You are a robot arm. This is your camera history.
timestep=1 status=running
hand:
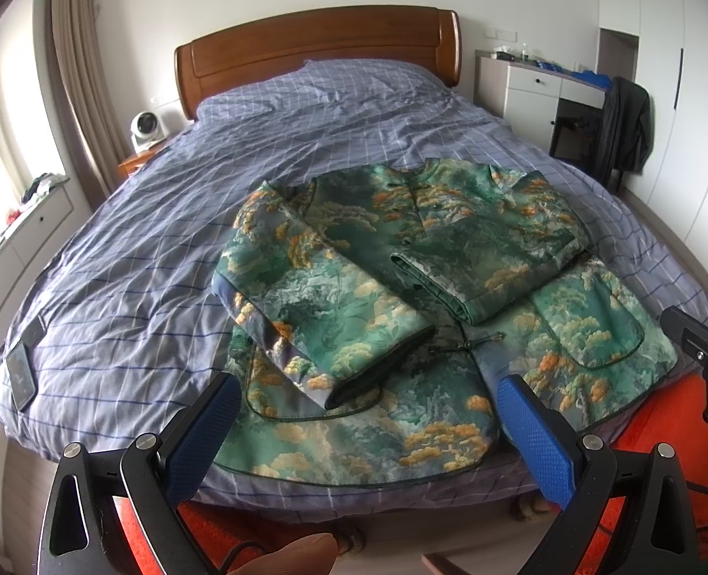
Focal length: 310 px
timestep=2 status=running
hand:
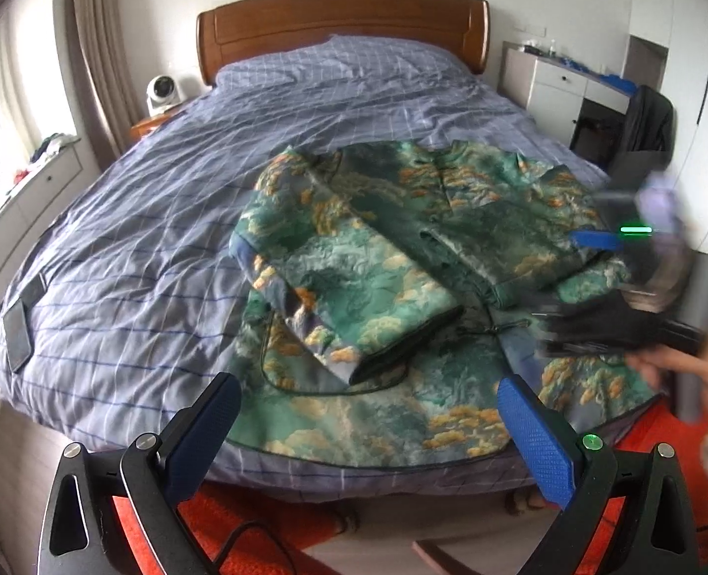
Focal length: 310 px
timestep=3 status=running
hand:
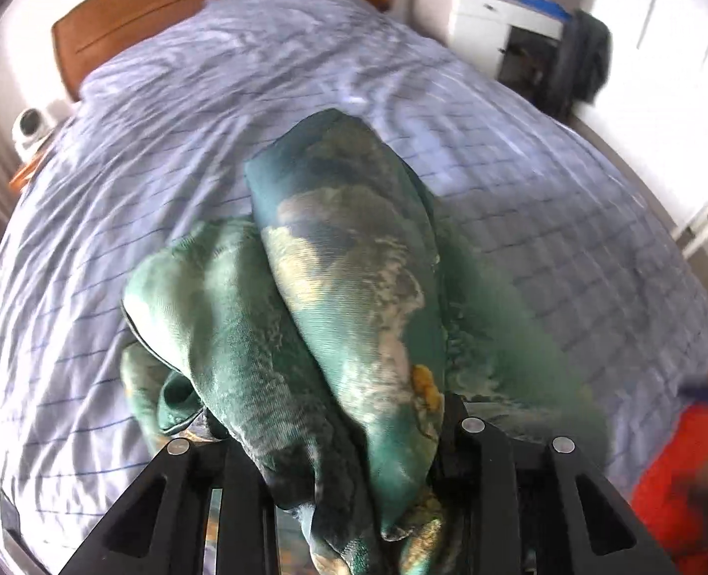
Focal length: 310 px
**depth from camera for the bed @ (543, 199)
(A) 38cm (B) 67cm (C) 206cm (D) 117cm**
A

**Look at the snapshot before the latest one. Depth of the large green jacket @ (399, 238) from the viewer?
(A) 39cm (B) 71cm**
A

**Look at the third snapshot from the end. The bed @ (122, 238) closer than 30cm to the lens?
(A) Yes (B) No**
B

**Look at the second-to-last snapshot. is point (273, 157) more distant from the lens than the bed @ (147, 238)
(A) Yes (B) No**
A

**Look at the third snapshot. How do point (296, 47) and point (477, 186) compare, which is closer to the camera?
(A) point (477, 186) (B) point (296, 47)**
A

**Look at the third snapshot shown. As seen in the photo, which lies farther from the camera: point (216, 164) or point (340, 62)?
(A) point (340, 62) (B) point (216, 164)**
A

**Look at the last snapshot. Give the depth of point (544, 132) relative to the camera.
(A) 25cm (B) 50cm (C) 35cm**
B

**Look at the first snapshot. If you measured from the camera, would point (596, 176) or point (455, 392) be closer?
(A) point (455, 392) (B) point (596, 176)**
A

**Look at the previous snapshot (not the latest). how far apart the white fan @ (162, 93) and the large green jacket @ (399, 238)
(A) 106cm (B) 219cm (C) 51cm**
B

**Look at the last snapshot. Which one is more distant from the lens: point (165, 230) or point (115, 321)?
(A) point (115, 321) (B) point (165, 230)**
B

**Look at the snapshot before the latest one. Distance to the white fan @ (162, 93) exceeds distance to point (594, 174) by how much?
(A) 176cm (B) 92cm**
B

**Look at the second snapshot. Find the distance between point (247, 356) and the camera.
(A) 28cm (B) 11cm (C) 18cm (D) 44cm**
A

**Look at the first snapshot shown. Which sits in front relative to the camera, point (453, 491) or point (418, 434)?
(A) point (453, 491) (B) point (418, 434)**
B

